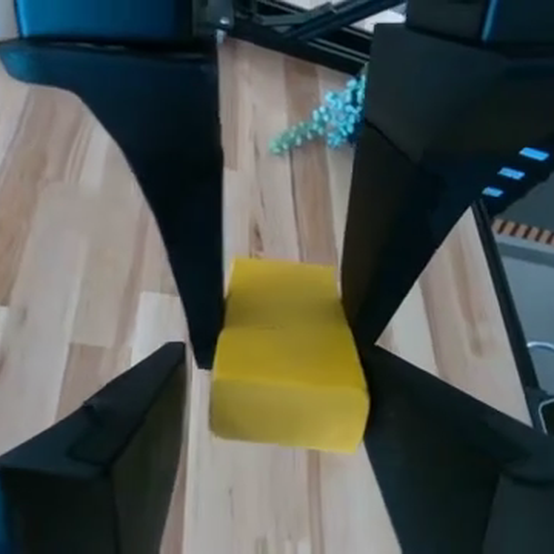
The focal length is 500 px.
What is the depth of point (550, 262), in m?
2.075
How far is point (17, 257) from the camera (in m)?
0.365
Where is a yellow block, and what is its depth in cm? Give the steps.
Location: (288, 400)
Endpoints: (217, 345), (359, 362)
Span in pixels = sqrt((359 - 217)^2 + (362 - 345)^2) = 143 px
True span ≈ 2.9 cm
Depth = focal length * true span / span in pixels = 500 * 2.9 / 143 = 10.1 cm
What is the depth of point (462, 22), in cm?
8.3
